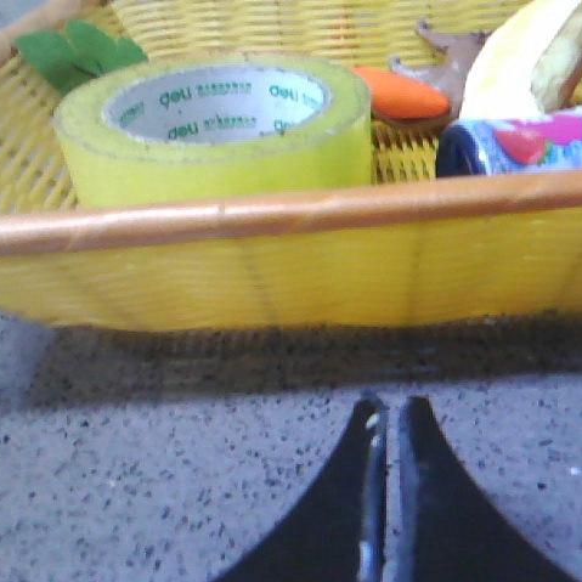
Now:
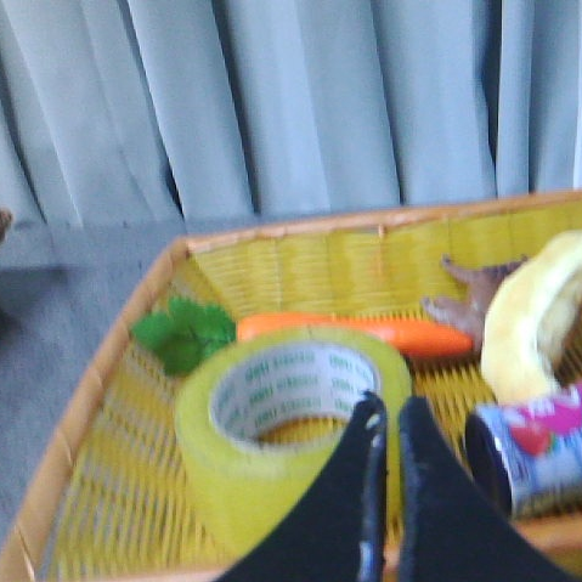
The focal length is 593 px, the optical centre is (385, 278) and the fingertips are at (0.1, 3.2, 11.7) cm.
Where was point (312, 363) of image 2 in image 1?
[249, 98]
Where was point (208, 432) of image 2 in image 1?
[97, 125]
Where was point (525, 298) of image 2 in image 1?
[519, 40]
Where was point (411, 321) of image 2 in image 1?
[376, 72]
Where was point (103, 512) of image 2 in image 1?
out of view
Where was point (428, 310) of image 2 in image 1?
[398, 69]
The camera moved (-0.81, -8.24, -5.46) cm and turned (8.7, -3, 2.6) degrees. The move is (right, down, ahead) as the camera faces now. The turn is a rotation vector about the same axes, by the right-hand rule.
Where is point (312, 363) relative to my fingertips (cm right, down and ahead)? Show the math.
Same point in image 1: (249, 98)
Lens distortion: small
Without the rotation = (249, 98) rotated by (-8.7, 3, -2.6) degrees = (280, 199)
Shift in y = 199 - 363 = -164 px
Pixels from centre = 199 - 278 = -79 px
Depth = (focal length * move down - pixels from centre * move ahead) / shift = (593 * (-8.24) - (-79) * (-5.46)) / (-164) = (-4886.32 - 431.34) / (-164) = -5317.66 / (-164) = 32.4 cm
Right of the camera = (x - centre x) * depth / focal length = (312 - 385) * 32.4 / 593 = -4.0 cm
Down from the camera = (y - centre y) * depth / focal length = (363 - 278) * 32.4 / 593 = 4.6 cm
Offset = (right, down, depth) - fingertips = (-4.0, 4.6, 32.4) - (0.1, 3.2, 11.7) = (-4.1, 1.4, 20.7) cm
Between the fingers? no
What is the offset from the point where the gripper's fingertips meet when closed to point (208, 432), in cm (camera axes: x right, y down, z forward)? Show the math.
Same point in image 1: (97, 125)
Lens distortion: small
Without the rotation = (97, 125) rotated by (-8.7, 3, -2.6) degrees = (137, 232)
Shift in y = 232 - 432 = -200 px
Pixels from centre = 232 - 278 = -46 px
Depth = (focal length * move down - pixels from centre * move ahead) / shift = (593 * (-8.24) - (-46) * (-5.46)) / (-200) = (-4886.32 - 251.16) / (-200) = -5137.48 / (-200) = 25.7 cm
Right of the camera = (x - centre x) * depth / focal length = (208 - 385) * 25.7 / 593 = -7.7 cm
Down from the camera = (y - centre y) * depth / focal length = (432 - 278) * 25.7 / 593 = 6.7 cm
Offset = (right, down, depth) - fingertips = (-7.7, 6.7, 25.7) - (0.1, 3.2, 11.7) = (-7.8, 3.5, 14.0) cm
Between the fingers? no
